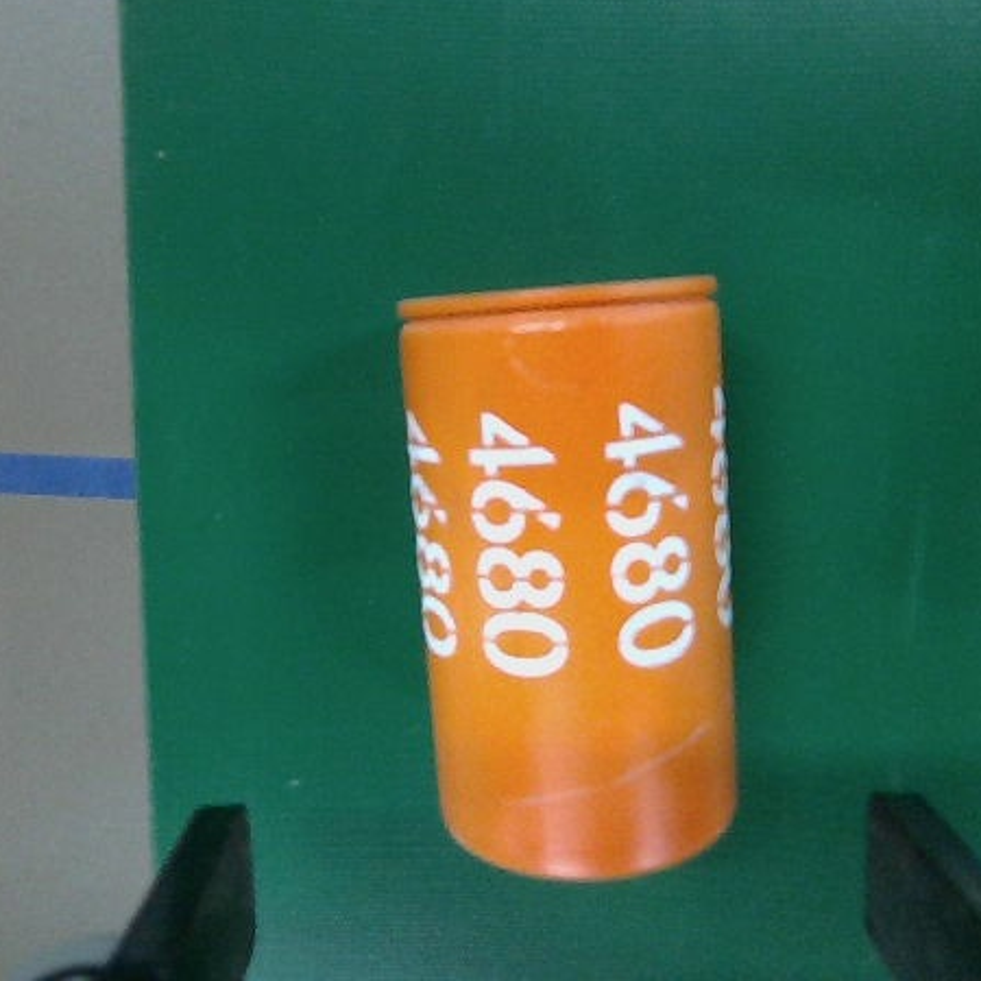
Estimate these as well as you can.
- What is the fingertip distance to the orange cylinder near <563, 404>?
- about 0.071 meters
